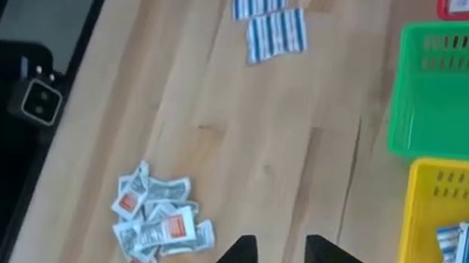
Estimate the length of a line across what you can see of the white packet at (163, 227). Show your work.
Actual size ≈ 5.4 cm
Edge pixels: (139, 232), (192, 222)
Size in the image = sqrt((192 - 139)^2 + (232 - 222)^2) = 54 px
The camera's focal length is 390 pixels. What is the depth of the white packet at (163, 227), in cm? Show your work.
Distance from the camera = focal length * actual size / size in the image = 390 * 5.4 / 54 = 39.0 cm
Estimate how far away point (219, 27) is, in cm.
44.7
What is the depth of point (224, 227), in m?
0.374
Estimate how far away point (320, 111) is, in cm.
37.7
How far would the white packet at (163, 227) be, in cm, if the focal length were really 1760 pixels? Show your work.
Distance from the camera = focal length * actual size / size in the image = 1760 * 5.4 / 54 = 176.0 cm
